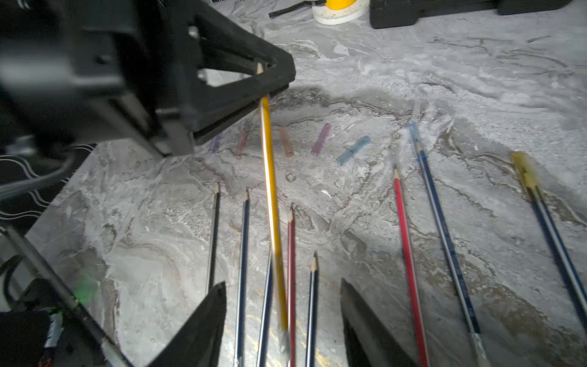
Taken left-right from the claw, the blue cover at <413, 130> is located 5.9 inches to the right.
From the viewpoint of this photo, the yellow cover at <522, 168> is 7.6 inches away.
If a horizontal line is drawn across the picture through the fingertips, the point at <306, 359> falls below it.
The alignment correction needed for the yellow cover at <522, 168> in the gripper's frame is 8.8 inches to the right and 0.4 inches up.
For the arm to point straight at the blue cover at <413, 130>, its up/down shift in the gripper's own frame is 1.1 inches up.
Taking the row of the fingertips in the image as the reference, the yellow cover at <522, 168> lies above it.
